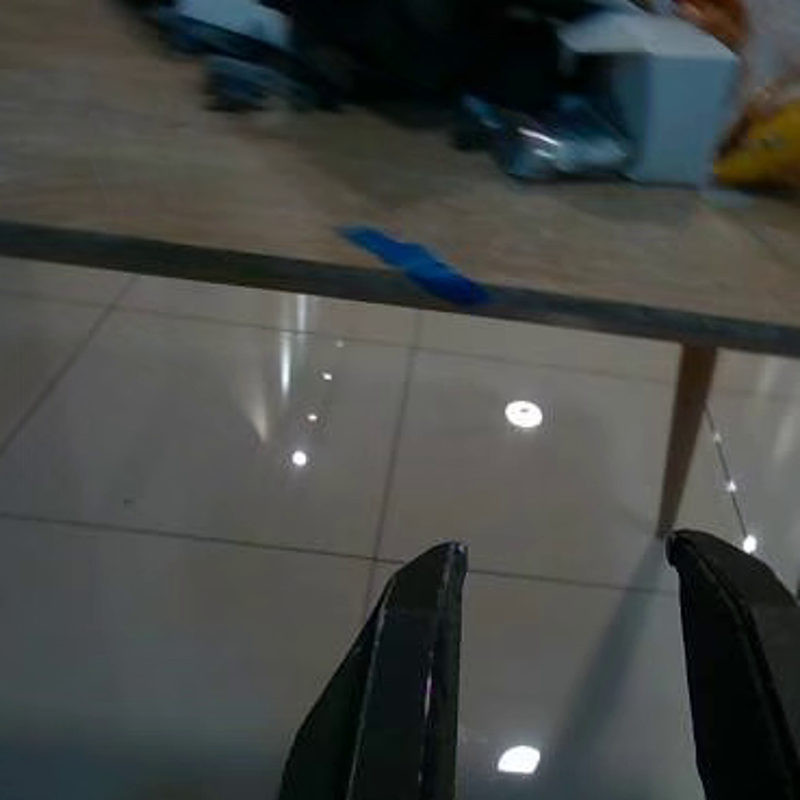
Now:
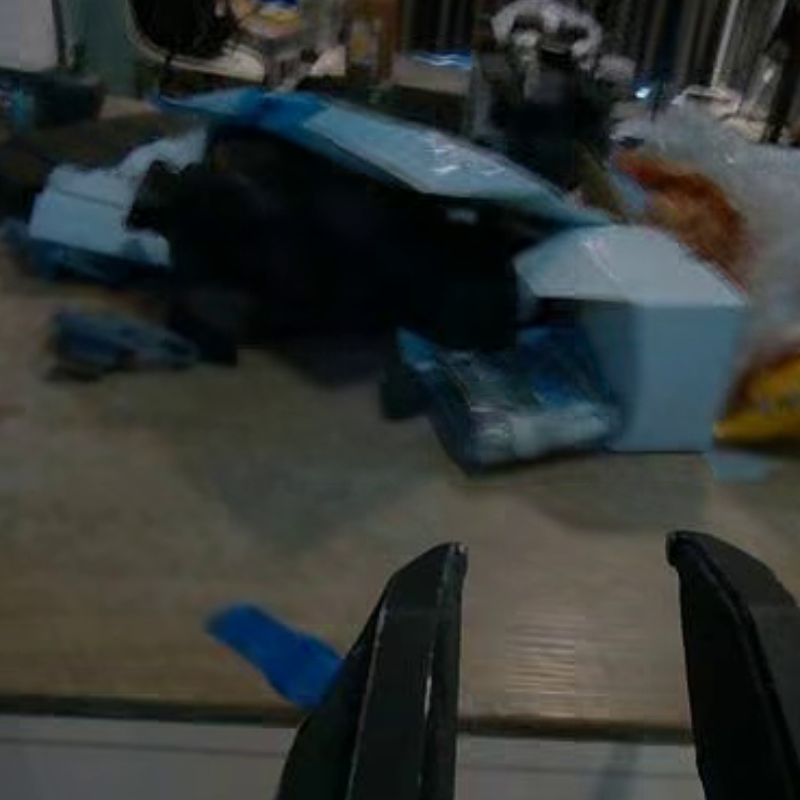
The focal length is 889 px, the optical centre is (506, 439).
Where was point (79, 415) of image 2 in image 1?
[231, 129]
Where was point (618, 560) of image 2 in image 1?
[626, 234]
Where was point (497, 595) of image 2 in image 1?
[536, 241]
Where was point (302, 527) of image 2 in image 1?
[397, 197]
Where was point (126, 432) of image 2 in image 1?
[267, 140]
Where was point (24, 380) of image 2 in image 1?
[187, 108]
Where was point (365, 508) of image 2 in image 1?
[442, 193]
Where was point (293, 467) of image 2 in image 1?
[389, 168]
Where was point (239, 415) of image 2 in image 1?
[347, 139]
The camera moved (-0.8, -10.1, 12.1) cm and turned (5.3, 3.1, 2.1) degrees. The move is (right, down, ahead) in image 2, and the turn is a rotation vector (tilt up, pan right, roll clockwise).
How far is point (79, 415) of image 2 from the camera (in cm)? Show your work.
In image 1: (231, 129)
Lens distortion: small
Without the rotation = (231, 129) rotated by (-5.3, -3.1, -2.1) degrees = (176, 225)
Parallax in y = 225 - 415 = -190 px
Pixels from centre = 225 - 439 = -214 px
Depth = (focal length · move down - pixels from centre · move ahead) / parallax = (889 · (-10.1) - (-214) · 12.1) / (-190) = (-8978.9 - (-2589.4)) / (-190) = -6389.5 / (-190) = 33.6 cm
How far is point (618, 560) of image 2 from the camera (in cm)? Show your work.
In image 1: (626, 234)
Lens distortion: small
Without the rotation = (626, 234) rotated by (-5.3, -3.1, -2.1) degrees = (570, 317)
Parallax in y = 317 - 560 = -243 px
Pixels from centre = 317 - 439 = -122 px
Depth = (focal length · move down - pixels from centre · move ahead) / parallax = (889 · (-10.1) - (-122) · 12.1) / (-243) = (-8978.9 - (-1476.2)) / (-243) = -7502.7 / (-243) = 30.9 cm
